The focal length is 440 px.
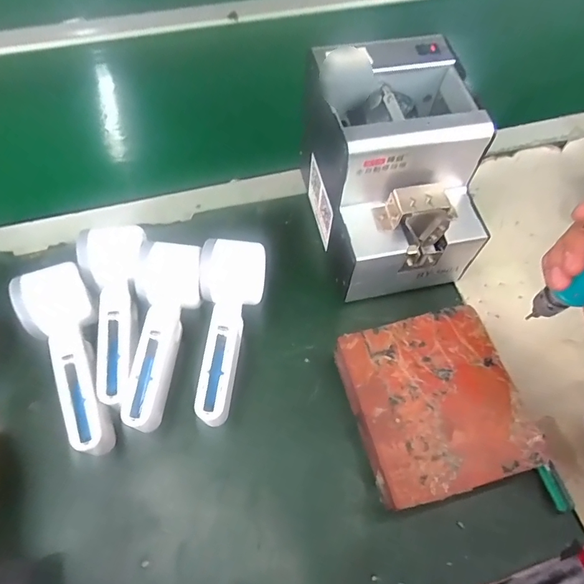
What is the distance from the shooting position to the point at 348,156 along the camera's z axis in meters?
0.340

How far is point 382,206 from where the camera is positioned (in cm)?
38.7

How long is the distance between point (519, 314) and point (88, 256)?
40.8cm

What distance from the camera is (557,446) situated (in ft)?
1.191

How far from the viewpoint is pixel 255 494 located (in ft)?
1.133

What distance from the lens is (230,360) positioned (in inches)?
14.18

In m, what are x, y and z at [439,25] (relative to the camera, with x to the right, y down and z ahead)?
(0.270, -0.481, 0.831)

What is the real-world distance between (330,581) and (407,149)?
33.5 cm

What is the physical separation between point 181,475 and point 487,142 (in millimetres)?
368

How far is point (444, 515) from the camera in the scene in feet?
1.105

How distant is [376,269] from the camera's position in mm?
382

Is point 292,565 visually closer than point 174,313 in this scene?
Yes

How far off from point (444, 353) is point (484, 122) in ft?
0.609

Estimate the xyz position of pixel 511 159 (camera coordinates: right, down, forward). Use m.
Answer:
(0.261, -0.157, 0.528)

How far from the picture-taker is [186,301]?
0.399 metres

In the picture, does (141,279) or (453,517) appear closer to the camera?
(453,517)

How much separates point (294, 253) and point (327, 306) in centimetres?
6.8

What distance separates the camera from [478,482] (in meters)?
0.314

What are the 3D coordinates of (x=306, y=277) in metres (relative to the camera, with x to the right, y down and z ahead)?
(0.015, -0.013, 0.449)

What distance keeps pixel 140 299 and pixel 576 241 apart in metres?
0.340

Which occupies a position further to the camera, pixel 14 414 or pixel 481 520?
pixel 14 414

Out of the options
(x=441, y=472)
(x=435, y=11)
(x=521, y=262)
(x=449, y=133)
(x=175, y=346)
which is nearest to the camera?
(x=441, y=472)

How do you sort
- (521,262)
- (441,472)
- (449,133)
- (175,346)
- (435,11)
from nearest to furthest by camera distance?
1. (441,472)
2. (449,133)
3. (175,346)
4. (521,262)
5. (435,11)
